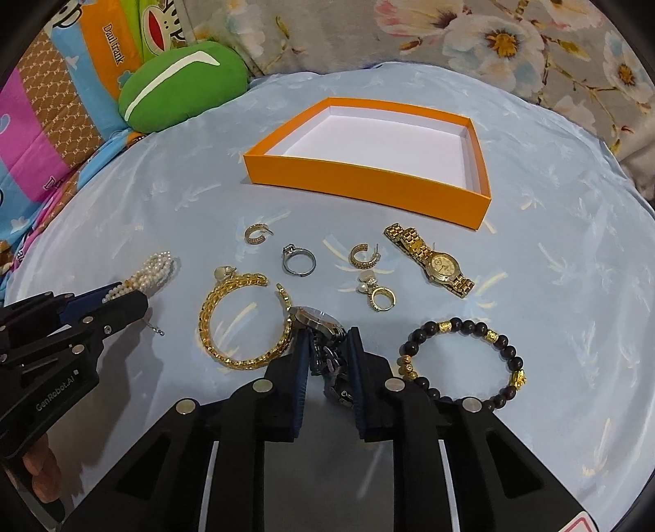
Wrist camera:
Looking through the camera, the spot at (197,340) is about 13.4cm away.
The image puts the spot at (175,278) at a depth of 16.4cm.
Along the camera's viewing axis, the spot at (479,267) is 15.2cm out.
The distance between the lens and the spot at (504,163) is 23.7cm.
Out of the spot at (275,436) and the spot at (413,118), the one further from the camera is the spot at (413,118).
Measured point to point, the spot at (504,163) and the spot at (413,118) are 13.7cm apart.
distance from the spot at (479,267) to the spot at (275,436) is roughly 15.7cm
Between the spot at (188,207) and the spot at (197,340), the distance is 14.6cm.
